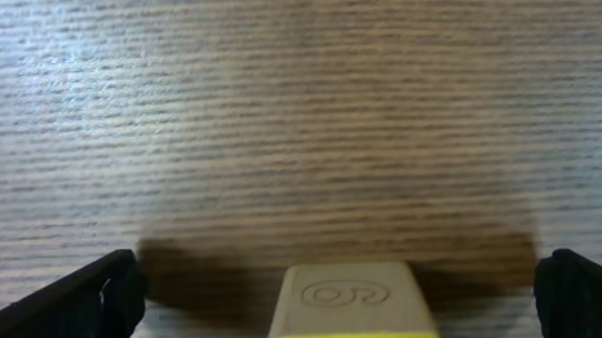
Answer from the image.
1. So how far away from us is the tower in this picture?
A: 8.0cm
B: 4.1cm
A
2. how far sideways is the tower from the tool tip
0.2cm to the right
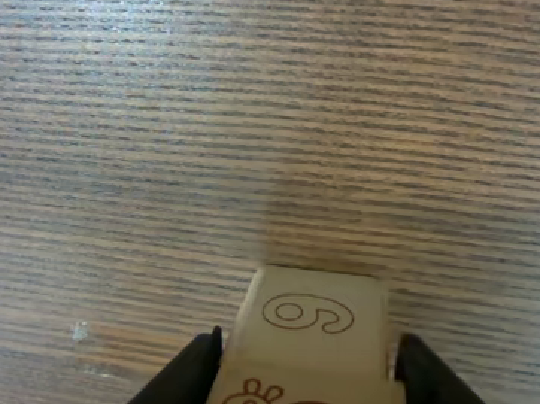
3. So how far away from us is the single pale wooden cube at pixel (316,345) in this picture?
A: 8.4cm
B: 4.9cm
A
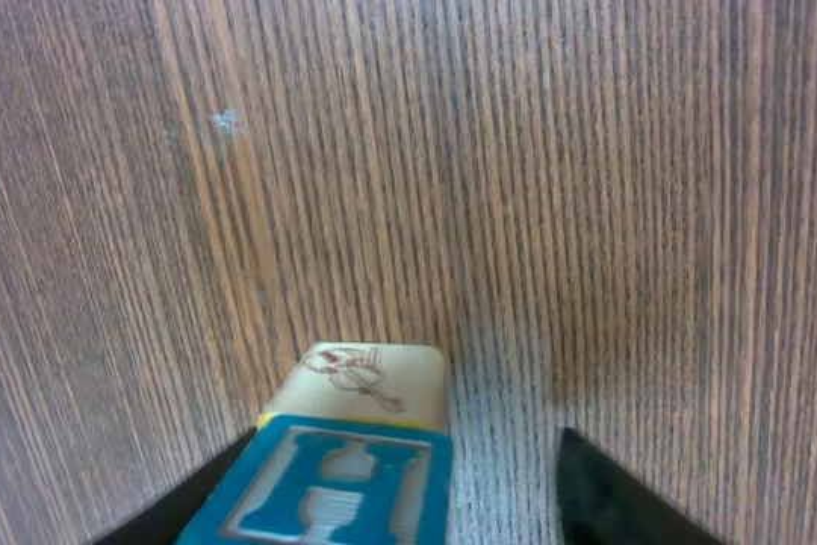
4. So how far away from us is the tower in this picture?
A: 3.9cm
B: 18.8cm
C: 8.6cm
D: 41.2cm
C
